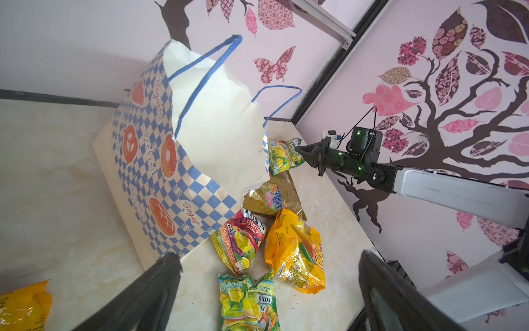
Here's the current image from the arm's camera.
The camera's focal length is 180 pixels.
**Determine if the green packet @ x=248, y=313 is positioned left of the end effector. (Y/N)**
Y.

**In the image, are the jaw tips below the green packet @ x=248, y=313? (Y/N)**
N.

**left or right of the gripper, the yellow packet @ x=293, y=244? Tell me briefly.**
The yellow packet @ x=293, y=244? right.

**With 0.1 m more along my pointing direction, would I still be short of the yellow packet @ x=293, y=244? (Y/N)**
Y.

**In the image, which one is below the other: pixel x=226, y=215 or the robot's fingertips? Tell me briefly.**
The robot's fingertips appear below pixel x=226, y=215 in the image.

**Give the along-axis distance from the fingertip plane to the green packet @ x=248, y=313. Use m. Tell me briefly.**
0.116 m along the approach axis.

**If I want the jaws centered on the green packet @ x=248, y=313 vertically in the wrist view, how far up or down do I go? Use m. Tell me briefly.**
0.289 m down.

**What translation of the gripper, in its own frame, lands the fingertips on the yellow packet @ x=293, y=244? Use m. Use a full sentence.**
The gripper should go 0.062 m right, 0.269 m down and 0.234 m forward.

